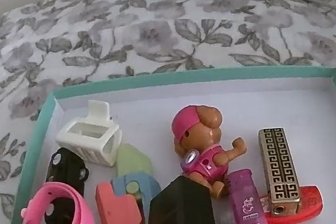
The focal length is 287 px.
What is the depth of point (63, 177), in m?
0.215
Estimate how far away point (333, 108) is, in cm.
25.6
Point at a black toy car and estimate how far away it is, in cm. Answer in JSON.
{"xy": [65, 169], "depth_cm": 21.9}
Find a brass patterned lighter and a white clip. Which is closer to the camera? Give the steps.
Brass patterned lighter: pixel (280, 169), depth ≈ 19.6 cm
White clip: pixel (91, 136), depth ≈ 24.6 cm
Depths: 19.6 < 24.6
Closer to the camera: brass patterned lighter
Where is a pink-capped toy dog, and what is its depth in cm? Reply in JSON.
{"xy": [205, 144], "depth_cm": 21.6}
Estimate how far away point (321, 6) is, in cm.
36.1
